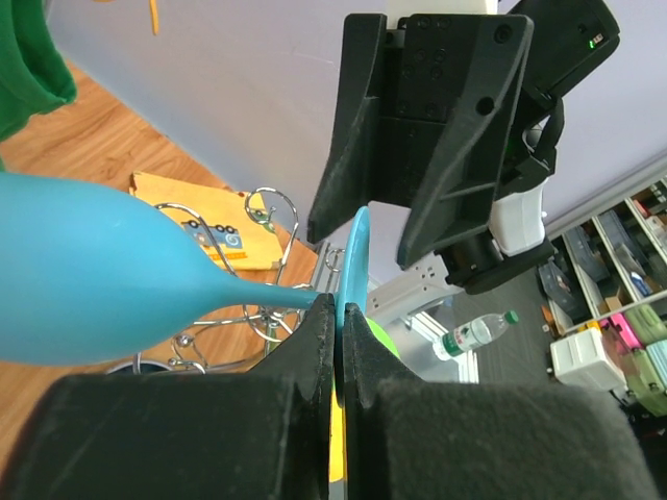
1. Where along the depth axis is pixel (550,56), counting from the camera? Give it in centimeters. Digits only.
24.4
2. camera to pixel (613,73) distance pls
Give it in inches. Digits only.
26.0
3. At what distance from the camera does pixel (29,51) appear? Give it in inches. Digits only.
11.6
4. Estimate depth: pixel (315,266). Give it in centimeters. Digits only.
92.9
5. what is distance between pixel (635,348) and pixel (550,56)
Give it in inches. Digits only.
161.5
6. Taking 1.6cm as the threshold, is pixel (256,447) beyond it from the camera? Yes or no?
yes
